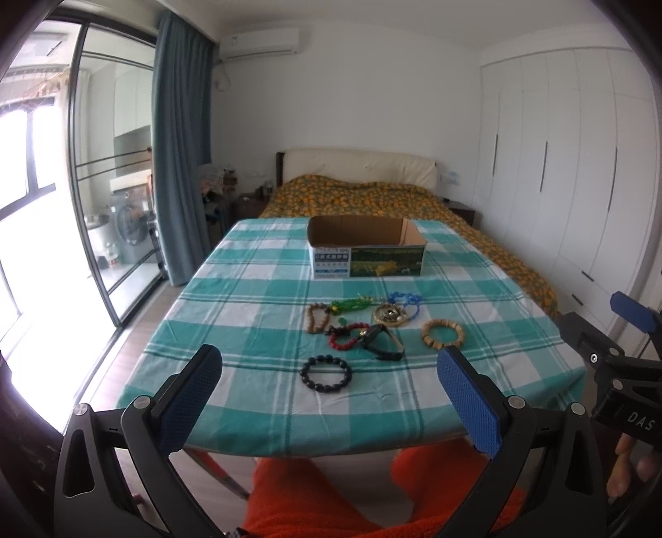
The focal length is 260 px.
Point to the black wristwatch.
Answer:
(380, 341)

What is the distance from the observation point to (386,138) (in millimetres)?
2478

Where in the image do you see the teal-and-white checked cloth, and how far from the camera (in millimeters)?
[256,290], 557 millimeters

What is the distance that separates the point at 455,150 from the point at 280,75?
2172 millimetres

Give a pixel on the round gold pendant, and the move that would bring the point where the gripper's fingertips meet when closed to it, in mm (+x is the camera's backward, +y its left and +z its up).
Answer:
[390,315], offset (-338, -117, -42)

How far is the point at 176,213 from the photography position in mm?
1680

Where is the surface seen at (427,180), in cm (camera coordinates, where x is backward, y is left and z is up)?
(-255.2, -109.8, 104.2)

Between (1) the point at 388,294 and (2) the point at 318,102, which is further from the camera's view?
(2) the point at 318,102

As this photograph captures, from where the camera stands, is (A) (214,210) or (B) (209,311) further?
(A) (214,210)

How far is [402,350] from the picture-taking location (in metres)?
0.397

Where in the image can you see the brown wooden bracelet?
(317, 318)

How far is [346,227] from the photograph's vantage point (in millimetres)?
753

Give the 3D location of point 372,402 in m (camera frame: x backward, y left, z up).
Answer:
(-0.317, -0.060, -0.175)

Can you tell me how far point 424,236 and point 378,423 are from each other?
2.441 feet

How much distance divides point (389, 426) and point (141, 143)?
301.3cm

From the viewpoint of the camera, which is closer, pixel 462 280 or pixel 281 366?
pixel 281 366

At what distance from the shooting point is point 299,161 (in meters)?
2.451

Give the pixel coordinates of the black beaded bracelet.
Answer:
[327,375]

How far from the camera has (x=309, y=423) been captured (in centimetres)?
28.8

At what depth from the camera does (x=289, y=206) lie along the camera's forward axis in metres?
2.196

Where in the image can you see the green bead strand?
(351, 306)

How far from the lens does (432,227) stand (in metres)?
0.970

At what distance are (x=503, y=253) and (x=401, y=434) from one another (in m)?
1.640
